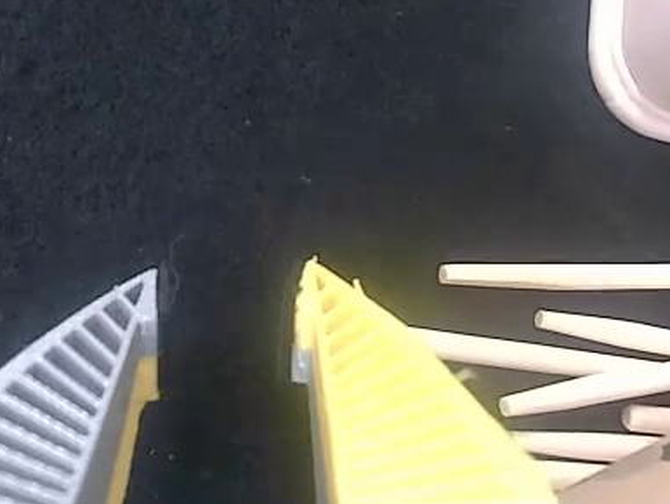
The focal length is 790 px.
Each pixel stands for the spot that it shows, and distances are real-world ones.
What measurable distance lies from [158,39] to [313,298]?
67 millimetres

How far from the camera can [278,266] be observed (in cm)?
15.7

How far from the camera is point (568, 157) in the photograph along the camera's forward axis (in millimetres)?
177

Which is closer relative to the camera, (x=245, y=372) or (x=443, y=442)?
(x=443, y=442)

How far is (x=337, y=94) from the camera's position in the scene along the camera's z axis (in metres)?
0.165

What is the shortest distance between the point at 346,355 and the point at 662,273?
94mm

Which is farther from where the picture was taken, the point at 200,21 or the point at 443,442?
the point at 200,21

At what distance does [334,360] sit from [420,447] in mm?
21

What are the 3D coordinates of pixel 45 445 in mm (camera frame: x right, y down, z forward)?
(-34, 23, 93)

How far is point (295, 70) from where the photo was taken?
163 millimetres

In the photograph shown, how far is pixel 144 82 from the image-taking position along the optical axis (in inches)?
6.06

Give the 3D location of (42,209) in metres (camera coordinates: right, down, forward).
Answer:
(-0.056, -0.008, 0.146)

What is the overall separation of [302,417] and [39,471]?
71 mm

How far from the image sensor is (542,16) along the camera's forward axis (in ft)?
0.591

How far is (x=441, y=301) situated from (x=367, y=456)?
0.075 meters

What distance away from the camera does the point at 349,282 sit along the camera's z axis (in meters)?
0.161

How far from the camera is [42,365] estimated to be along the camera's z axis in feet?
0.344

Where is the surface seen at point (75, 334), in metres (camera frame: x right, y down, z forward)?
(-0.038, 0.012, 0.113)

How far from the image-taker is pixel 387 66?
0.169m

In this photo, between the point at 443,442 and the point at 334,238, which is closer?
the point at 443,442

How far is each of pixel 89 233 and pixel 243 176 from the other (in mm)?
33
